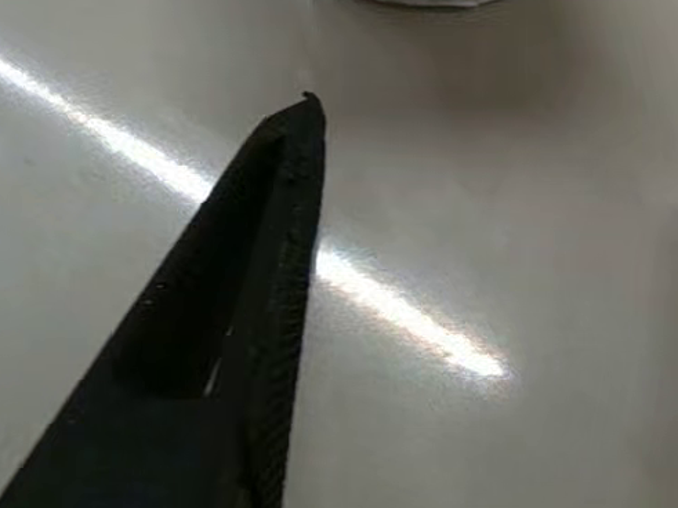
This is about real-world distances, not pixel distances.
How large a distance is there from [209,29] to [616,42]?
7.2cm

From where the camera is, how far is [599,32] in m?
0.157

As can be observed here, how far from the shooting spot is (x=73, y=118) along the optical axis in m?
0.148

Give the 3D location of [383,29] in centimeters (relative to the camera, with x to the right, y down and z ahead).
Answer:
(0.8, -3.9, 15.6)

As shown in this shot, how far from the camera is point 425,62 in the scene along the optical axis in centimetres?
15.4

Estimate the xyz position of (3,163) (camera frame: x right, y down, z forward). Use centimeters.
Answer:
(-5.0, -1.4, 14.4)

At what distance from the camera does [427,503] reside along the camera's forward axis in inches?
5.00

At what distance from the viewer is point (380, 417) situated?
5.17 inches

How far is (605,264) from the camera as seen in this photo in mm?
141

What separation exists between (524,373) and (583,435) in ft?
0.040

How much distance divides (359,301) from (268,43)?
4.8 centimetres

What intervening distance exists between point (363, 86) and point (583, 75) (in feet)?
0.128

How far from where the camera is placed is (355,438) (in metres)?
0.130

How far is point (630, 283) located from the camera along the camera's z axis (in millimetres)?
140

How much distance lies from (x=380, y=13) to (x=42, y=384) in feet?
0.263

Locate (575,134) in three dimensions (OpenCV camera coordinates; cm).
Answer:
(4.0, -2.0, 14.9)

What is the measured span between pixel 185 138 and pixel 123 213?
15 mm

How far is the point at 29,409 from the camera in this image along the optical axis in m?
0.131
